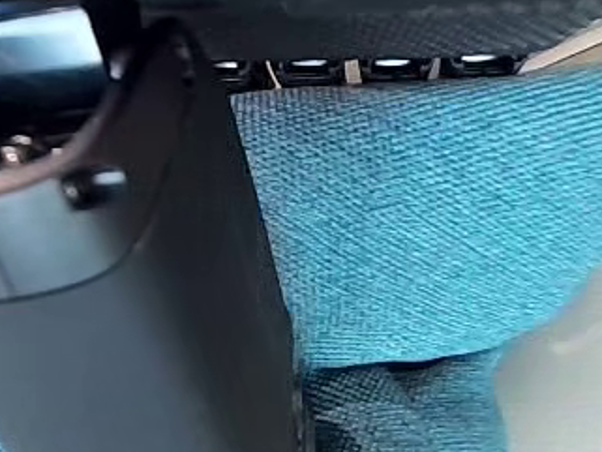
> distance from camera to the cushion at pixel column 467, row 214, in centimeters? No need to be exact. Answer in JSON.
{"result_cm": 9}
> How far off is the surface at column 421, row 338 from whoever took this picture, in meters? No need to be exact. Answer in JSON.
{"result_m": 0.10}
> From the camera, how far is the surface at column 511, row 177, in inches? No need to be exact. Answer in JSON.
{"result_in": 3}
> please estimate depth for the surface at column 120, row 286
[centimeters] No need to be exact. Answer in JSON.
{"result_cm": 5}
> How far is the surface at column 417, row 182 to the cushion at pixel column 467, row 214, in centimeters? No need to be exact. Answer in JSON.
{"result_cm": 1}
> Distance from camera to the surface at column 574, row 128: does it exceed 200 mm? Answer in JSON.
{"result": false}
